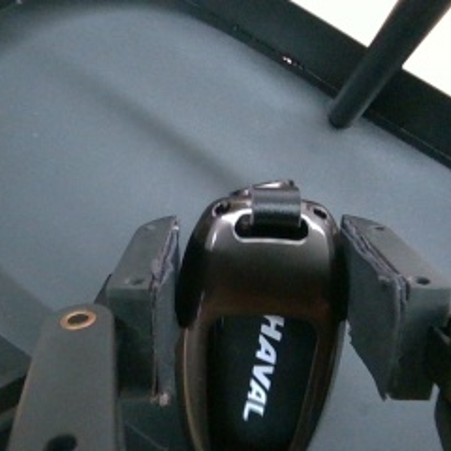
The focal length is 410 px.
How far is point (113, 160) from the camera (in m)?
0.160
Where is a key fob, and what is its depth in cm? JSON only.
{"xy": [260, 292], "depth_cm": 8.8}
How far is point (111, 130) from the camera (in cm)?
16.2
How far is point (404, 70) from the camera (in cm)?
13.7
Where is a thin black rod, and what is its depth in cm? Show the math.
Position in the image: (393, 34)
Edge pixels: (370, 44), (399, 68)
Span in the image = sqrt((399 - 370)^2 + (68 - 44)^2) = 38 px
Actual span ≈ 1.1 cm
Depth = focal length * actual span / span in the image = 410 * 1.1 / 38 = 11.9 cm
